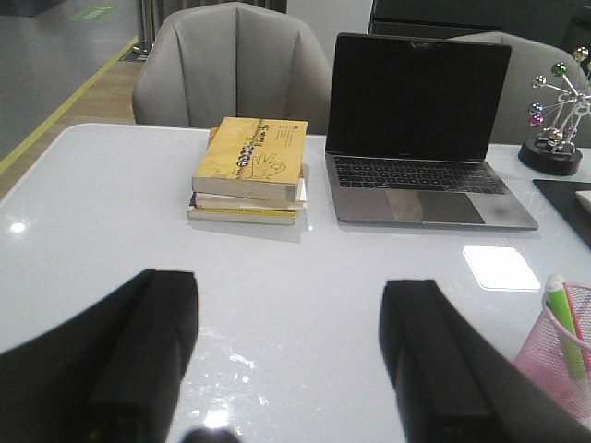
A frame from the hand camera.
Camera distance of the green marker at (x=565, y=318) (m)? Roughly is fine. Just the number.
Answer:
0.40
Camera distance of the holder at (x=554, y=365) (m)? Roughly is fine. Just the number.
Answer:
0.41
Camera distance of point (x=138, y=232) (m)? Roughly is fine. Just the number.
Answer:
0.61
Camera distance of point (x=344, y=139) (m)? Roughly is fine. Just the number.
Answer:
0.81
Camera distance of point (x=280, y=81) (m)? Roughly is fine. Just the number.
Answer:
1.11
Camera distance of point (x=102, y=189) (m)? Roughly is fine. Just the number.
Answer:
0.68
